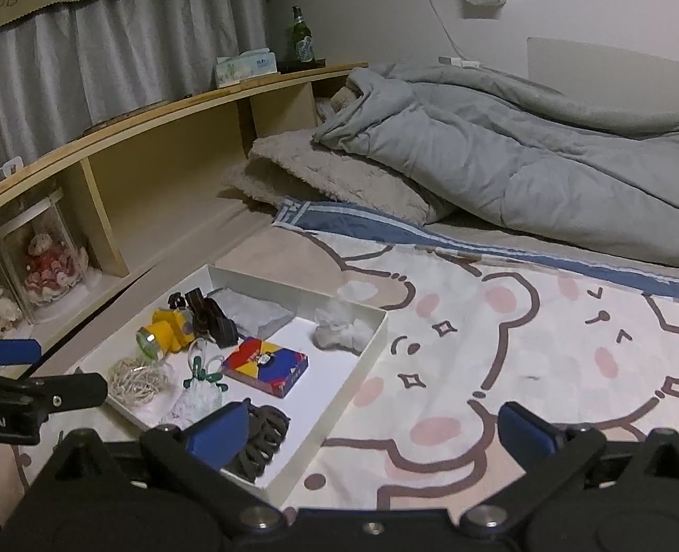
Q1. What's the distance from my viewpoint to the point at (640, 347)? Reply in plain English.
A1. Somewhere near 38.0 centimetres.

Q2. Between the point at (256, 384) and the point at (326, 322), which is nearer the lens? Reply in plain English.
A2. The point at (256, 384), I think.

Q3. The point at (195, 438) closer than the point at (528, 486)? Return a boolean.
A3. false

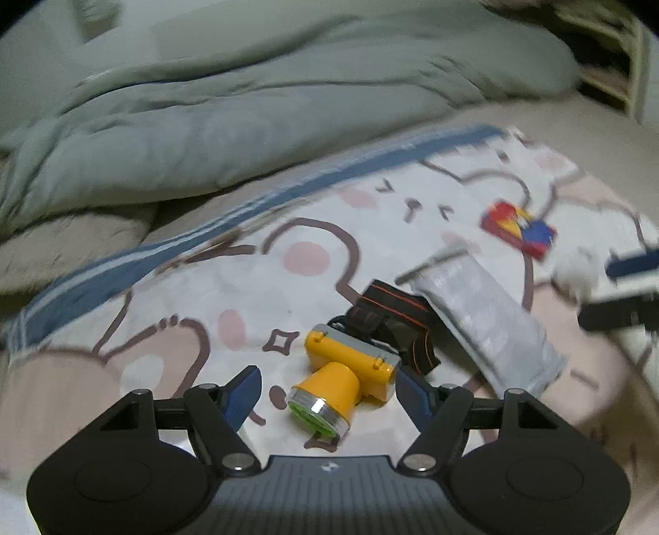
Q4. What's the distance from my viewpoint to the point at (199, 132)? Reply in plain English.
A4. Somewhere near 42.5 centimetres.

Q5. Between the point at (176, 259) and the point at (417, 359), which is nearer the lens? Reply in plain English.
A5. The point at (417, 359), I think.

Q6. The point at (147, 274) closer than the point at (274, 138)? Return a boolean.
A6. true

